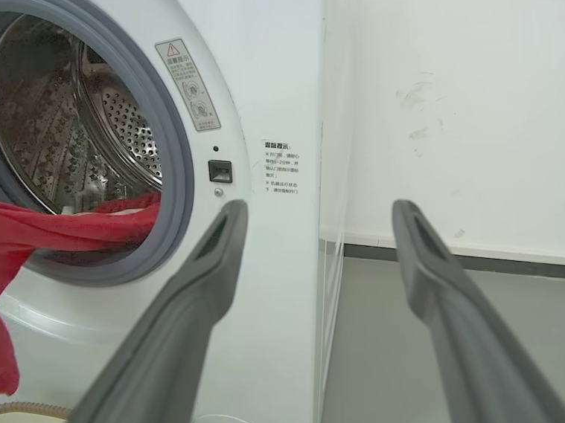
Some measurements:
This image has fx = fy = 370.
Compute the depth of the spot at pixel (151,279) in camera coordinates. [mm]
450 millimetres

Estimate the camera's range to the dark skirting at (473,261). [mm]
956 millimetres

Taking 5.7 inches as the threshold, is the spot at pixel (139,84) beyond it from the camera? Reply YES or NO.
YES

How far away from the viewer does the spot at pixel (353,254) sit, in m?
1.052 metres

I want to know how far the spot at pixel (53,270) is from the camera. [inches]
18.9 inches

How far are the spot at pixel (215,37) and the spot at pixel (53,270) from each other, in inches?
14.5 inches

